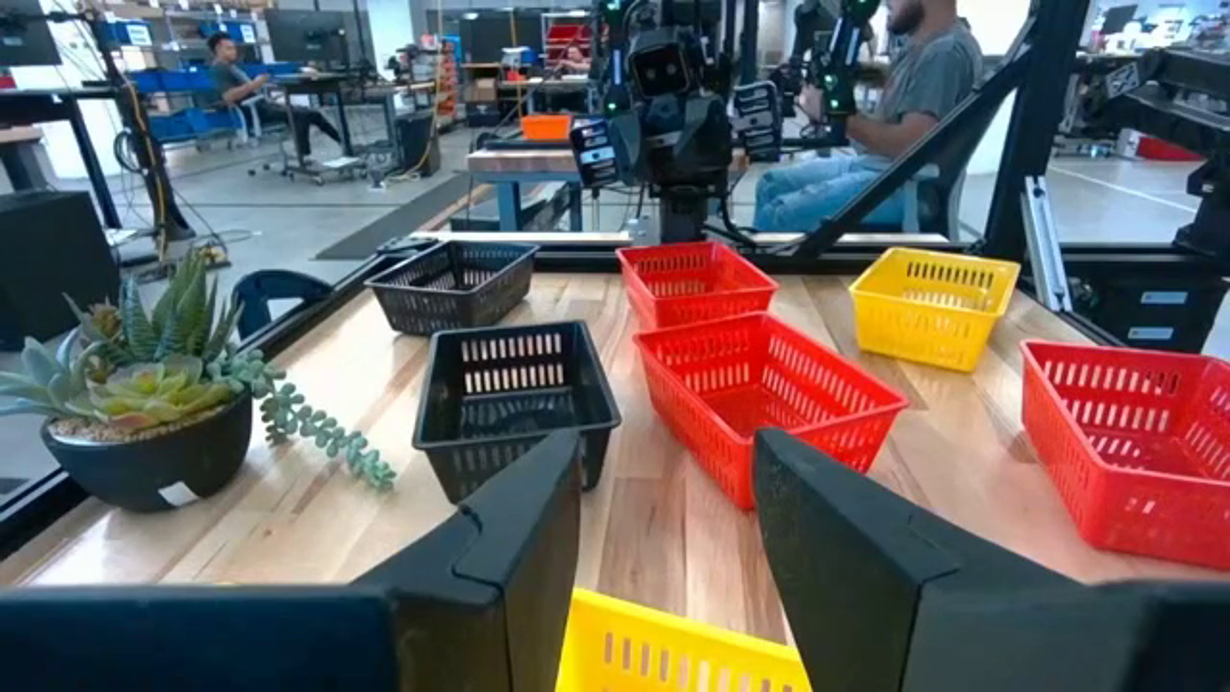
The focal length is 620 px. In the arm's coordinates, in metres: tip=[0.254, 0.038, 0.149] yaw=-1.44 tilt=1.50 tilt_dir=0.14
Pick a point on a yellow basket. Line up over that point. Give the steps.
Yellow basket: at (639, 650)
Going straight down, the gripper lands: below the picture
Error right in the picture ≈ -0.006 m
Error up in the picture ≈ 0.070 m
Picture right, in the arm's axes = (cos(yaw), sin(yaw)) = (cos(-1.44), sin(-1.44)) = (0.130, -0.991)
Picture up, in the arm's axes = (-sin(yaw), cos(yaw)) = (0.991, 0.130)
Move = error right × picture right + error up × picture up = -0.006 × (0.130, -0.991) + 0.070 × (0.991, 0.130) = (0.069, 0.015) m
Target = tip + move = (0.254, 0.038) + (0.069, 0.015) = (0.323, 0.053) m
Distance to move = √(0.069² + 0.015²) = 0.071 m
Lined up already (within 0.02 m)? 0.071 ≥ 0.02, so no
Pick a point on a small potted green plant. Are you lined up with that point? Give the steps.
Small potted green plant: at (147, 385)
Going straight down, the gripper lands: below the picture
Error right in the picture ≈ -0.272 m
Error up in the picture ≈ 0.207 m
Picture right, in the arm's axes = (cos(yaw), sin(yaw)) = (cos(-1.44), sin(-1.44)) = (0.130, -0.991)
Picture up, in the arm's axes = (-sin(yaw), cos(yaw)) = (0.991, 0.130)
Move = error right × picture right + error up × picture up = -0.272 × (0.130, -0.991) + 0.207 × (0.991, 0.130) = (0.170, 0.296) m
Target = tip + move = (0.254, 0.038) + (0.170, 0.296) = (0.424, 0.334) m
Distance to move = √(0.170² + 0.296²) = 0.341 m
Lined up (within 0.02 m)? 0.341 ≥ 0.02, so no
